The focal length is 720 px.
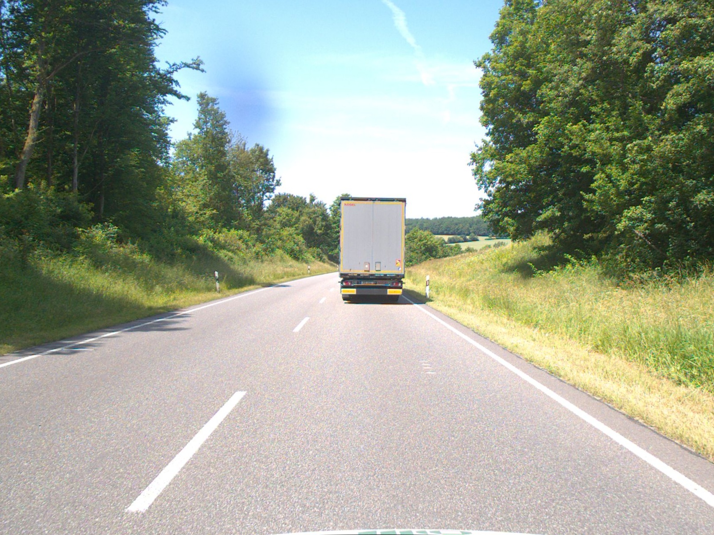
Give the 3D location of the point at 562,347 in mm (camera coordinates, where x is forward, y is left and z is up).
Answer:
(13594, -3915, -1439)

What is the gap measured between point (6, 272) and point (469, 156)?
26.4 m

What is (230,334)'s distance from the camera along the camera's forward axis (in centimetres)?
1576

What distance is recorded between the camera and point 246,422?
23.2ft

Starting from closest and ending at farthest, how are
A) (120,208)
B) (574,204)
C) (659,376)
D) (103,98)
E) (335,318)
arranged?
(659,376)
(335,318)
(574,204)
(103,98)
(120,208)

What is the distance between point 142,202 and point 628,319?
48858mm

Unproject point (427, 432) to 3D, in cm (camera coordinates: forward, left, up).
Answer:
(666, -65, -146)

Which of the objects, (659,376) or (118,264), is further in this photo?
(118,264)

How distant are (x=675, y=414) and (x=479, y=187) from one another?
110ft

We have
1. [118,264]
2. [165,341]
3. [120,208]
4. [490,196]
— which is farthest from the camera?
[120,208]

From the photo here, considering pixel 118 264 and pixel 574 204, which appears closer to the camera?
pixel 574 204

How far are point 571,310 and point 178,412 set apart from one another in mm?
11265

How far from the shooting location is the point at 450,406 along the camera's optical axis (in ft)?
25.8

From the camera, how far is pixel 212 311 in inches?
901

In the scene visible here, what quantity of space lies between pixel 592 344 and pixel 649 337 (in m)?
2.82

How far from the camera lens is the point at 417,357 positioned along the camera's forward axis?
471 inches

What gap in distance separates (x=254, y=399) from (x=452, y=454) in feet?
10.2

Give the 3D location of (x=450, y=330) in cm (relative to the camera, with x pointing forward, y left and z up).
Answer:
(1728, -226, -143)

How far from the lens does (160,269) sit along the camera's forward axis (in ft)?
129

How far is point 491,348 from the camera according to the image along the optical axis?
13.5 m

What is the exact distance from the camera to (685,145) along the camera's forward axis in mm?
18427

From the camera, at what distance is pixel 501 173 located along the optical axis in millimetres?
33809

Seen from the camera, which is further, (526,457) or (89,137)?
(89,137)
